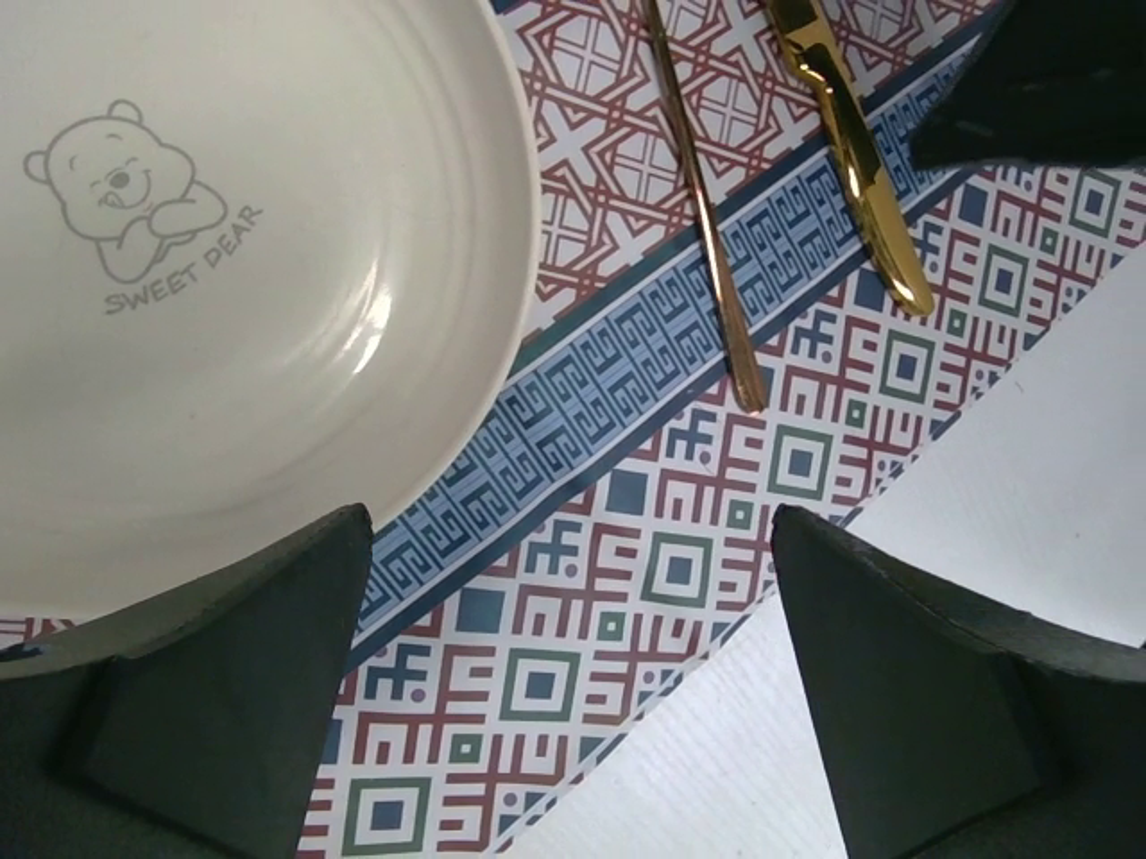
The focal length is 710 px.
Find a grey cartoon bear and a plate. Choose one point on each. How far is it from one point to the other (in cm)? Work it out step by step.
Grey cartoon bear: at (129, 192), depth ≈ 17.5 cm
Plate: at (269, 201), depth ≈ 18.6 cm
Difference across the image ≈ 3.0 cm
Depth difference = 18.6 - 17.5 = 1.1 cm
Distance = √(difference across the image² + depth difference²) = √(3.0² + 1.1²) = 3.2 cm
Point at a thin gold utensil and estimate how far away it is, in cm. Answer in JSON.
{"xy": [749, 392], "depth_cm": 25.1}
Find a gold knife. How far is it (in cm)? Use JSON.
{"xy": [810, 49], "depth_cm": 24.1}
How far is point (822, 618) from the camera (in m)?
0.12
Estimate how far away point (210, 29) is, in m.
0.18
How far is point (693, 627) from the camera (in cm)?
25.4
